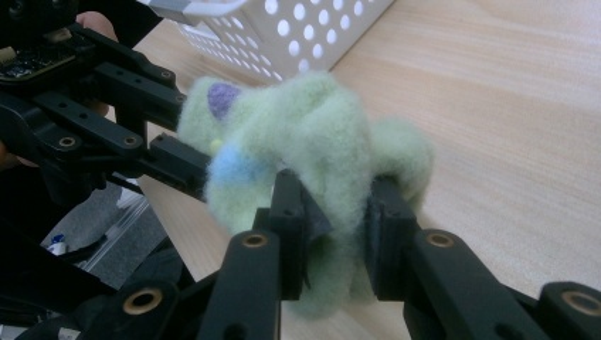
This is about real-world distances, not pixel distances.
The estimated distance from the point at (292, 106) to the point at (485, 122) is 12 centimeters.
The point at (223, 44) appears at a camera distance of 25 centimeters.
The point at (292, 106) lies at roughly 9 centimeters from the camera.
